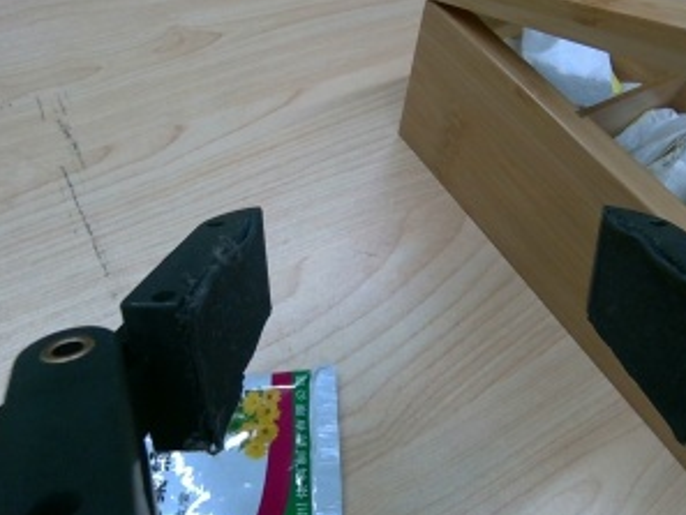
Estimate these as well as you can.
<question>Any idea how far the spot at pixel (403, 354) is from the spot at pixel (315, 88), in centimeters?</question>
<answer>15.5</answer>
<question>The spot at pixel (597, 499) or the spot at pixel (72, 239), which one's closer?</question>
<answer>spot at pixel (597, 499)</answer>
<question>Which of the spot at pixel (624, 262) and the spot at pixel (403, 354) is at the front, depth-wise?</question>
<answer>spot at pixel (624, 262)</answer>
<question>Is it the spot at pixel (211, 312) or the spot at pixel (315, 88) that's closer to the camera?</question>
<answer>spot at pixel (211, 312)</answer>
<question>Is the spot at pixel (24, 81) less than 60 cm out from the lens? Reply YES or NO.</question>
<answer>YES.</answer>
